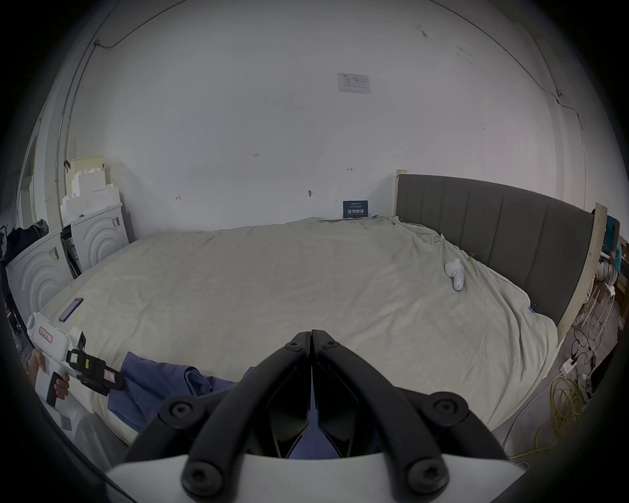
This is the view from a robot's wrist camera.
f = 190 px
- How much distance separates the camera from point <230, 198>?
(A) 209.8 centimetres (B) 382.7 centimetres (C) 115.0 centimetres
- C
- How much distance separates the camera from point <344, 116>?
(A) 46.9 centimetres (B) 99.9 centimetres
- B
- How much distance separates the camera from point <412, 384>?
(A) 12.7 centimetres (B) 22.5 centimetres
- B
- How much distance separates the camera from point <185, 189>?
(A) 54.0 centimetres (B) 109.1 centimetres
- B
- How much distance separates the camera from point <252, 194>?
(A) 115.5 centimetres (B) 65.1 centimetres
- A
